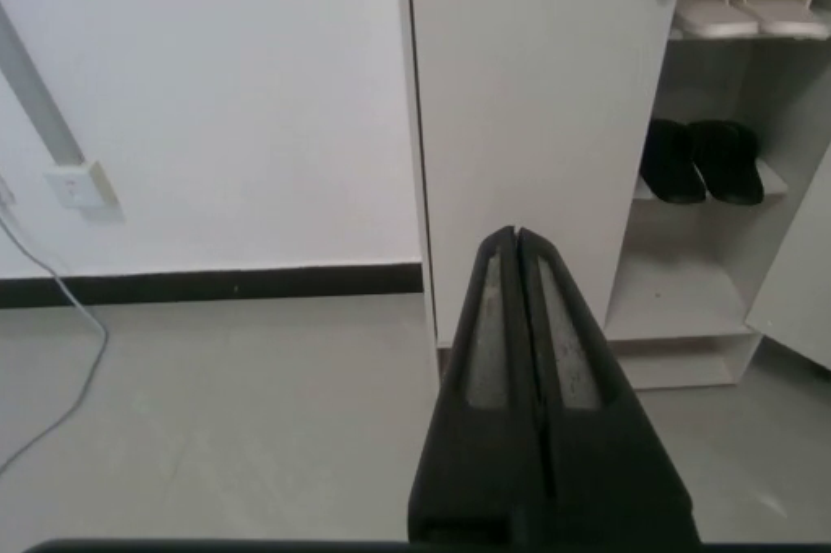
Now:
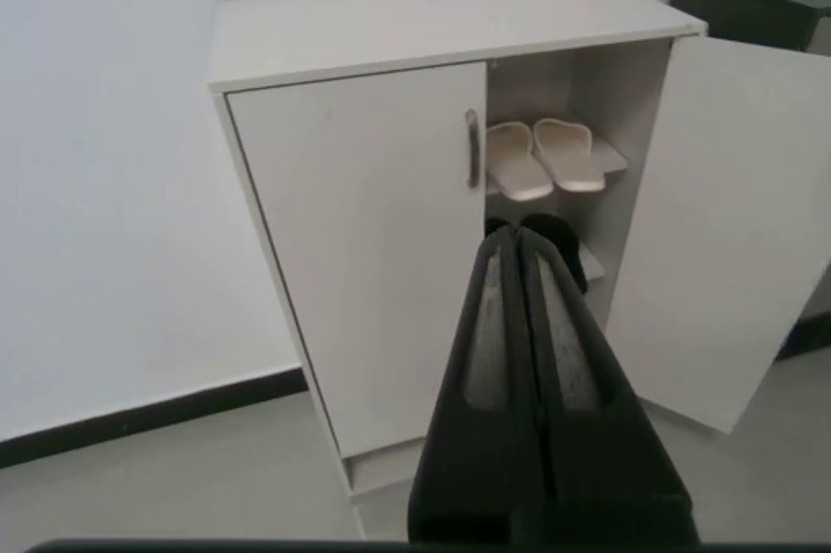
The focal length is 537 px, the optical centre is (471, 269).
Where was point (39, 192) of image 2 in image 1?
[198, 3]
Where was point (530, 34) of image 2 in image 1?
out of view
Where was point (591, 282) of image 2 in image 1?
[770, 197]
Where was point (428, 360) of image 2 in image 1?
[560, 238]
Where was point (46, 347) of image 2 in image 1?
[180, 183]
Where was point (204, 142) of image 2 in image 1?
out of view
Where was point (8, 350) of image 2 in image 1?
[148, 179]
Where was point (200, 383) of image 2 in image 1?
[312, 258]
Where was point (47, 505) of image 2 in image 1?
[157, 344]
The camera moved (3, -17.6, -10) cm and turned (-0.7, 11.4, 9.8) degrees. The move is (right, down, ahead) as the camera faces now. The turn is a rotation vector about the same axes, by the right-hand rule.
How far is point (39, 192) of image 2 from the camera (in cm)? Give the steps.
In image 1: (198, 3)
Lens distortion: small
Without the rotation = (198, 3) rotated by (0.7, -11.4, -9.8) degrees = (-7, 23)
Parallax in y = 23 − 192 = -169 px
Pixels from centre = 23 − 269 = -246 px
Depth = (focal length × move down − pixels from centre × move ahead) / parallax = (537 × (-17.6) − (-246) × (-10)) / (-169) = (-9451.2 − 2460) / (-169) = -11911.2 / (-169) = 70.5 cm
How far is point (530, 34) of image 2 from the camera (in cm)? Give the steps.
In image 1: out of view, so can't triangulate
Estimated depth ≈ 50.8 cm
